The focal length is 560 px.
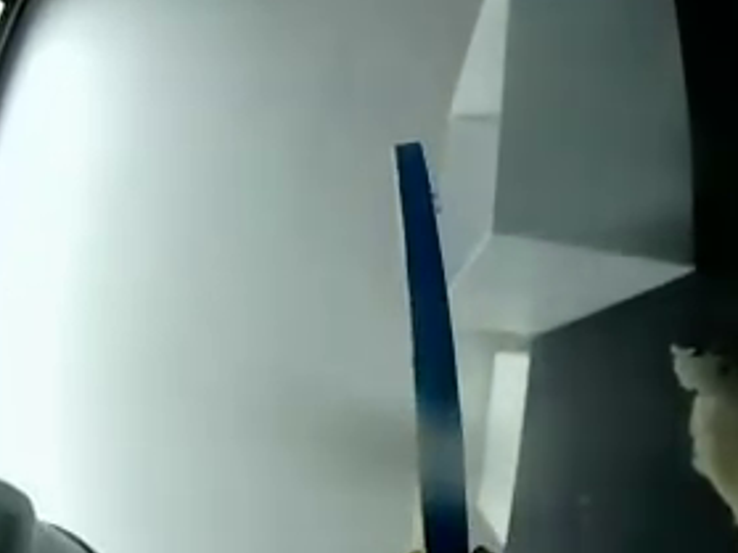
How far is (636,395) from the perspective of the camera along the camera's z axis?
0.38 meters

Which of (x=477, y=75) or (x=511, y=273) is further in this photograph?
(x=477, y=75)

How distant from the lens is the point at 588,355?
0.49 m

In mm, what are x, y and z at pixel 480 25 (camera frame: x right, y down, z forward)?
(109, -276, 557)

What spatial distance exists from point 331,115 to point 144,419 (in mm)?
1061

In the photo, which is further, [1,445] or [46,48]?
[46,48]

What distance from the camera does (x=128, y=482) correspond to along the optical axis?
151.2cm

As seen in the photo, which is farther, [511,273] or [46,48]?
[46,48]

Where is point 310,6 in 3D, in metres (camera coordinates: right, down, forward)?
(-0.223, -0.915, 1.739)

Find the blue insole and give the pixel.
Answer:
(421,337)

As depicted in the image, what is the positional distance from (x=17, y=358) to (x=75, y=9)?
1331 millimetres

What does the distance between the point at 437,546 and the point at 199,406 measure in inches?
61.97

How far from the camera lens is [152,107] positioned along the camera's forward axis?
1703 mm

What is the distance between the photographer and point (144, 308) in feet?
5.22

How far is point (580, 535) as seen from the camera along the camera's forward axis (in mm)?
436

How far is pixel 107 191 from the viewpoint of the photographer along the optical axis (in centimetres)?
166.3

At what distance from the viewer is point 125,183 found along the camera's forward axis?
5.454ft

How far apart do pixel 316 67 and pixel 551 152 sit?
4.952 ft
